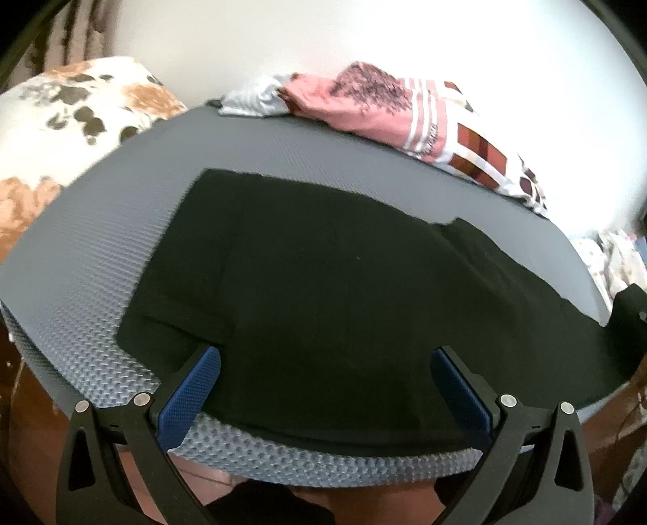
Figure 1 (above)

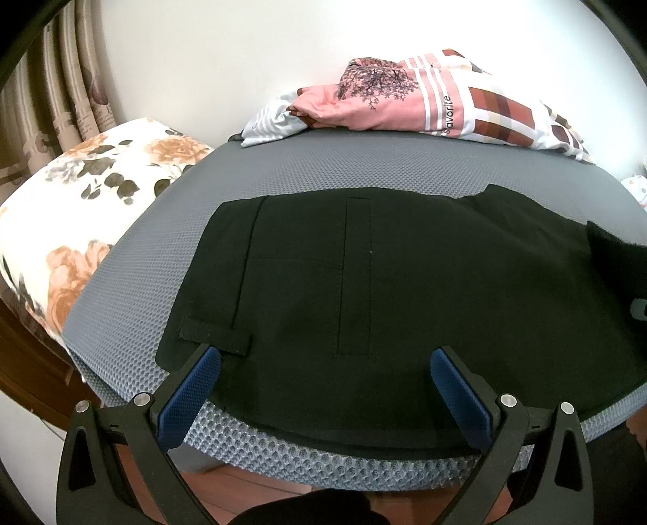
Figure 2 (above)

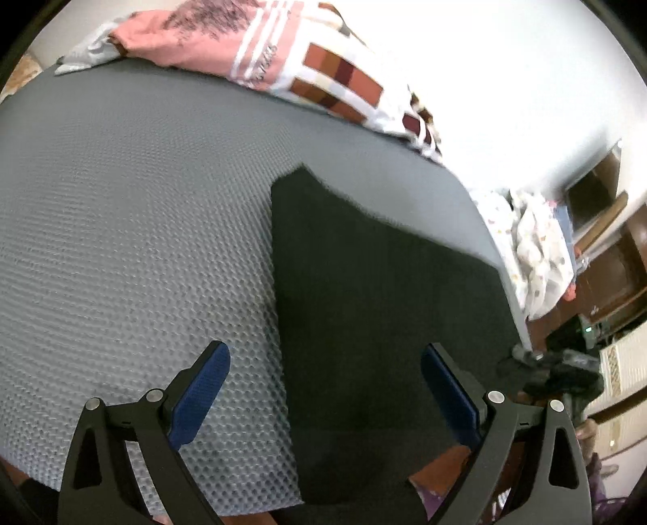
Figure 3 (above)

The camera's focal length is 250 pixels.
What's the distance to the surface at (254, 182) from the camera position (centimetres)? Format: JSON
{"answer_cm": 22.4}
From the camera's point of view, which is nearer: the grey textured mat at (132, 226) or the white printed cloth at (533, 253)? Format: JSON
{"answer": "grey textured mat"}
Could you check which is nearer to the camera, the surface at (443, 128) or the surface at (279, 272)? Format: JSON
{"answer": "surface at (279, 272)"}
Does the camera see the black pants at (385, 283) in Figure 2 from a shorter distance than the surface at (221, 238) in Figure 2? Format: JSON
{"answer": true}
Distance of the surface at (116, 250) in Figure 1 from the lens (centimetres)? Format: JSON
{"answer_cm": 15.6}
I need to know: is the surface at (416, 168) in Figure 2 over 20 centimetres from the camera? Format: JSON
{"answer": true}
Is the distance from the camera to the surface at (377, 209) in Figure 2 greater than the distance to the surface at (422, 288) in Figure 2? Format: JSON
{"answer": true}
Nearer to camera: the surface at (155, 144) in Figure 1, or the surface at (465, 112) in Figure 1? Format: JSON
{"answer": "surface at (155, 144) in Figure 1"}
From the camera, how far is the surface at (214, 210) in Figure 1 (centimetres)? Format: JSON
{"answer_cm": 14.5}
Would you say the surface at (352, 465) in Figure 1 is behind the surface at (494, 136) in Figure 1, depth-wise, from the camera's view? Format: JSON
{"answer": false}
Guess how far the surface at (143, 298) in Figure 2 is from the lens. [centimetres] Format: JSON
{"answer_cm": 20.5}
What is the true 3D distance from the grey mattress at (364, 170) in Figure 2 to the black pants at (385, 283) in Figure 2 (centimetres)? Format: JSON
{"answer_cm": 22.6}
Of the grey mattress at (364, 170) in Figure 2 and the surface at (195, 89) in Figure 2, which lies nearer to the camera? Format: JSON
{"answer": "grey mattress at (364, 170) in Figure 2"}
